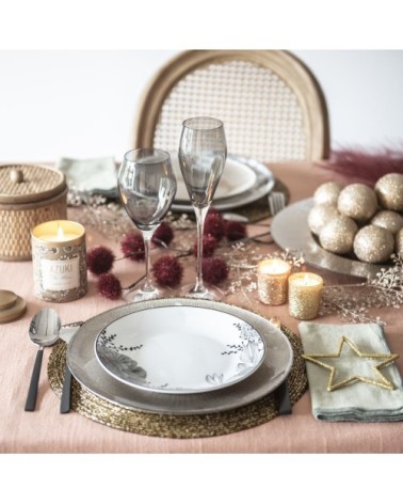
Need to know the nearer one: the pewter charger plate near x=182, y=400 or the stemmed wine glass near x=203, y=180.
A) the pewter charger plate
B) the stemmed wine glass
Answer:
A
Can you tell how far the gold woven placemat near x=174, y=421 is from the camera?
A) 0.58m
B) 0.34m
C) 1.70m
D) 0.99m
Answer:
C
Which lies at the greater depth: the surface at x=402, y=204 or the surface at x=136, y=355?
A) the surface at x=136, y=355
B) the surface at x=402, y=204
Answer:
B
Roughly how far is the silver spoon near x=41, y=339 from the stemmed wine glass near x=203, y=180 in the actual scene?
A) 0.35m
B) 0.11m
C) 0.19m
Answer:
A
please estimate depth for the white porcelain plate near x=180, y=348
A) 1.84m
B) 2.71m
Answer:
A
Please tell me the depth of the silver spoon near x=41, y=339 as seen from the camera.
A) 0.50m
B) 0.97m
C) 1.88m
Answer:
C
